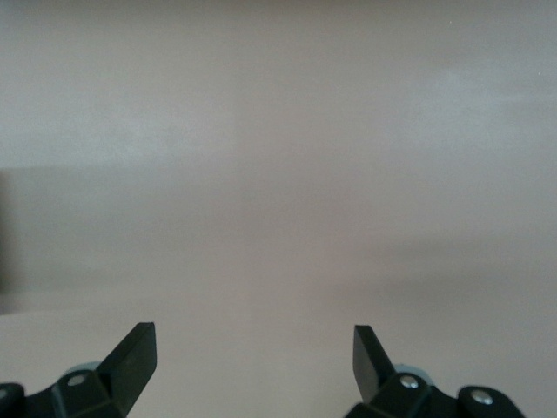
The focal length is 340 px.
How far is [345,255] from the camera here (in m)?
0.587

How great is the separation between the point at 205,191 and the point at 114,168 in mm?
160

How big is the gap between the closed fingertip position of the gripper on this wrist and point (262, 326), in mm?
459

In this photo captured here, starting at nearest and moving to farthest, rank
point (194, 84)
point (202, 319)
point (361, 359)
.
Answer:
point (361, 359) < point (194, 84) < point (202, 319)

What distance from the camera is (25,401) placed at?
0.102 meters

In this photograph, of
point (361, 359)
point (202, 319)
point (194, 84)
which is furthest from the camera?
point (202, 319)

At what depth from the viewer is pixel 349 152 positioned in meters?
0.571

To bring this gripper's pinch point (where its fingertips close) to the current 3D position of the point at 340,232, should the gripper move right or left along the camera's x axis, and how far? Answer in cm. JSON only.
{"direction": "right", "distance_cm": 11.4}

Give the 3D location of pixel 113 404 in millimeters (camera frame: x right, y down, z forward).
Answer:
(-44, 52, 89)

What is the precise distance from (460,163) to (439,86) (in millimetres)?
134

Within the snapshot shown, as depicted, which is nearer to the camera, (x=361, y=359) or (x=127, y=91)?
(x=361, y=359)

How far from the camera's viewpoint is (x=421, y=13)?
21.64 inches

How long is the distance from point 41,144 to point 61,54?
0.154 meters

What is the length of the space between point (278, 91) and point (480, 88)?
34.1 centimetres

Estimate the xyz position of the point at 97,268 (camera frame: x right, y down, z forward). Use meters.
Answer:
(-0.321, 0.102, 0.587)

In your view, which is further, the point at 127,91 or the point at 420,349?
the point at 420,349

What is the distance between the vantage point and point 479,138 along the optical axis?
56.9 cm

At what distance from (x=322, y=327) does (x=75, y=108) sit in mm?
568

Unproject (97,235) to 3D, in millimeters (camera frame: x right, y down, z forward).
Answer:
(-319, 44, 582)

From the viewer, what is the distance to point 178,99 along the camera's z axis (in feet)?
1.842

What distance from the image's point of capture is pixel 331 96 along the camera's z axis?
0.562 metres

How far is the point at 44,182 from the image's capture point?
0.572m

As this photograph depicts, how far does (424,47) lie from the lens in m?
0.555

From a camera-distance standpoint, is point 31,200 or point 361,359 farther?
point 31,200

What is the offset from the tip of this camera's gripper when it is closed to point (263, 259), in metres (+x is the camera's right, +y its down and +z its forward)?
(-0.020, 0.026, 0.423)

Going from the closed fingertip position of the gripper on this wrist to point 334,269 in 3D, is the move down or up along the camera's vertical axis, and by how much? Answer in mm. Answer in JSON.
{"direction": "down", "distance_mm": 44}

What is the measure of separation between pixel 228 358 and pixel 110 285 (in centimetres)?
24.5
